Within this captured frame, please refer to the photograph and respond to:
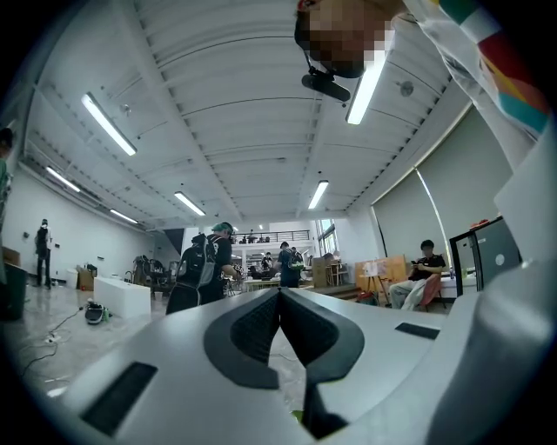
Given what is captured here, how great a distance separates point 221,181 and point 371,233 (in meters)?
4.075

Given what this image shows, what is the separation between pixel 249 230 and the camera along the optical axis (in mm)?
5186

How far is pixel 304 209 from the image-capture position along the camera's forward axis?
4205 mm

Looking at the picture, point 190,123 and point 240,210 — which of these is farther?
point 240,210

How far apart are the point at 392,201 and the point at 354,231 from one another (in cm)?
163.0

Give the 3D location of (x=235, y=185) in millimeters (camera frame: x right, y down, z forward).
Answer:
(-952, -892, 2850)

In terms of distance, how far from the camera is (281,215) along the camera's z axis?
439.7cm

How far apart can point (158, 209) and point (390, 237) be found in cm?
675.6

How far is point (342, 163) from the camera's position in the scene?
2.329m

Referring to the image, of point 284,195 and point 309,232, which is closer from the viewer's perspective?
point 284,195

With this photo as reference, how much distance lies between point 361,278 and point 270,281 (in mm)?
2749

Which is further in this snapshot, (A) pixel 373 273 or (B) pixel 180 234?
(B) pixel 180 234

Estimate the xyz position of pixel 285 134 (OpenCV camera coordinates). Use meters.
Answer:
(0.129, -1.351, 1.730)

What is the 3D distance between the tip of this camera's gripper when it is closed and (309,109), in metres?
2.036

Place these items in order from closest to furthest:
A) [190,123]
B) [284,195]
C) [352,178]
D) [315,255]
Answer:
[190,123] < [352,178] < [284,195] < [315,255]

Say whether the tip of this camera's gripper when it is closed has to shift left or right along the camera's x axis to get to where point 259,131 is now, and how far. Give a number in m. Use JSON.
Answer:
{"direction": "left", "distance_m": 0.261}

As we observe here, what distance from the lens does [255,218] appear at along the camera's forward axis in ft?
14.387

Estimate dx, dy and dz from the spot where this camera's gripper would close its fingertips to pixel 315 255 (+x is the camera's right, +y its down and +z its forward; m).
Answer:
(1.505, 1.160, 4.911)

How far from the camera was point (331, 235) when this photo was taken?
16.168 feet

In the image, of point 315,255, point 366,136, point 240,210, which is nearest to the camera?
point 366,136

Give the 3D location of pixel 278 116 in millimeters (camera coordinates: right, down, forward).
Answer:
(11, -1441, 1446)

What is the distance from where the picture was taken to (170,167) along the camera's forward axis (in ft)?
6.592

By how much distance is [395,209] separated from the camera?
100.33 inches

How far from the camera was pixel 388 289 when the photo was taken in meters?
2.141

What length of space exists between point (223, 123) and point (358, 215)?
4.134m

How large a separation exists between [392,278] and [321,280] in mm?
2536

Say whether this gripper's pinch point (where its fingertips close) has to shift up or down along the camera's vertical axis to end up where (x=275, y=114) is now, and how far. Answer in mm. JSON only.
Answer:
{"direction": "up", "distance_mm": 1503}
